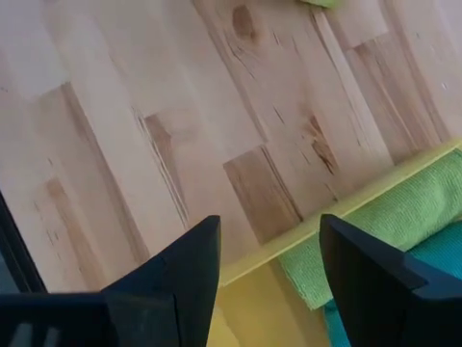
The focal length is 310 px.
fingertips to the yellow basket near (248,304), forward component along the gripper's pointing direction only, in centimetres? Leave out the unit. 11.0
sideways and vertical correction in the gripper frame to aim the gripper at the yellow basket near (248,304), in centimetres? left by 0.3, then down by 13.7
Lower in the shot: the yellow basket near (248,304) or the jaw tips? the yellow basket near (248,304)
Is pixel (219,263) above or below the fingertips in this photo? below
